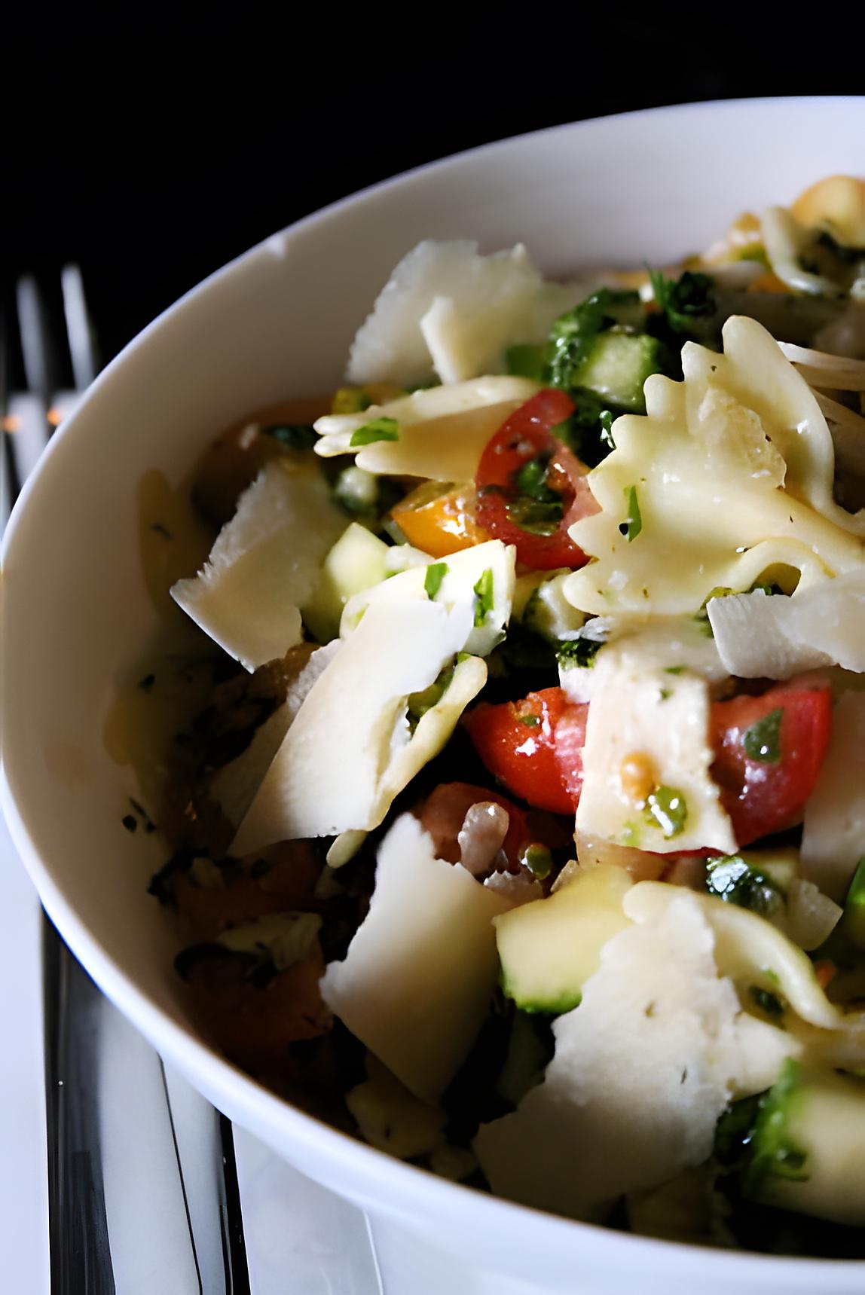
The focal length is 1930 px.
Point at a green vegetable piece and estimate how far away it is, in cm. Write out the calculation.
Position in the image: (776, 1133)
Edges: (753, 1193), (789, 1057)
Apparent size = sqrt((789 - 753)**2 + (1193 - 1057)**2) = 141 px
True size ~ 1.5 cm
Distance = focal length * true size / apparent size = 1930 * 1.5 / 141 = 20.5 cm
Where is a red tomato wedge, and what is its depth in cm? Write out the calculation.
Position in the image: (738, 741)
Edges: (474, 743), (821, 756)
Apparent size = sqrt((821 - 474)**2 + (756 - 743)**2) = 347 px
True size ~ 4.0 cm
Distance = focal length * true size / apparent size = 1930 * 4.0 / 347 = 22.2 cm
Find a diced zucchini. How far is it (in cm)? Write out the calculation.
Position in the image: (560, 939)
Edges: (511, 997), (619, 868)
Apparent size = sqrt((619 - 511)**2 + (997 - 868)**2) = 168 px
True size ~ 1.9 cm
Distance = focal length * true size / apparent size = 1930 * 1.9 / 168 = 21.8 cm
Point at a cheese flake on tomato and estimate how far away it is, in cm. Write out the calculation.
Position in the image: (420, 963)
Edges: (412, 1091), (420, 825)
Apparent size = sqrt((420 - 412)**2 + (1091 - 825)**2) = 266 px
True size ~ 3.1 cm
Distance = focal length * true size / apparent size = 1930 * 3.1 / 266 = 22.5 cm
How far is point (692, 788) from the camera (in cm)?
21.7
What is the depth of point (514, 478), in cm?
25.7
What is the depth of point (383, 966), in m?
0.220
